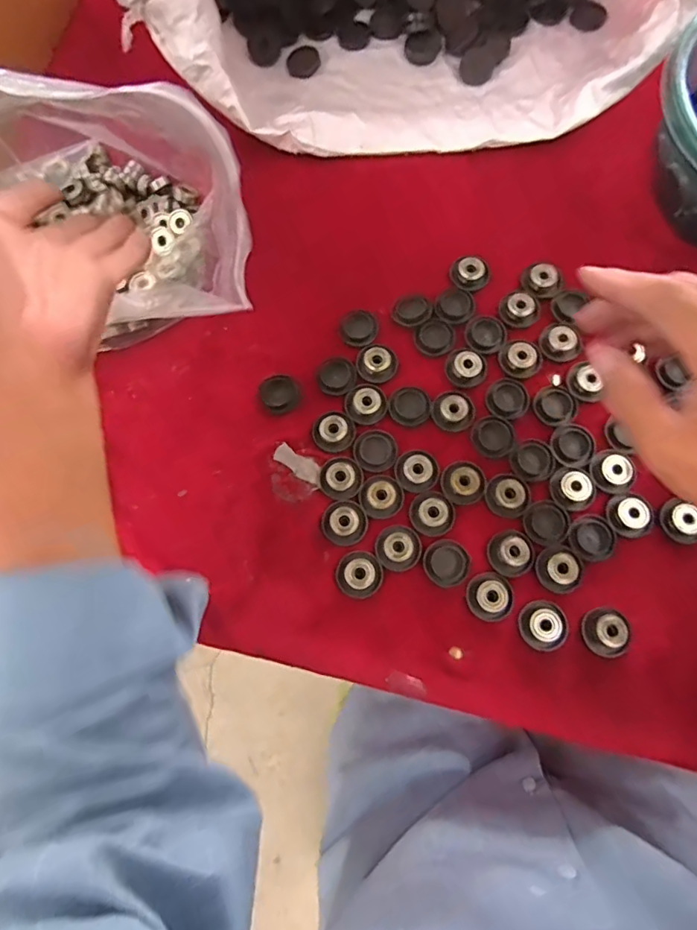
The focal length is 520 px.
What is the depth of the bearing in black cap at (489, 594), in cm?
36.8
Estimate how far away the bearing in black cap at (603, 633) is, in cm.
35.6
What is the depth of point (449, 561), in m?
0.372
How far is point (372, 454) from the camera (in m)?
0.395
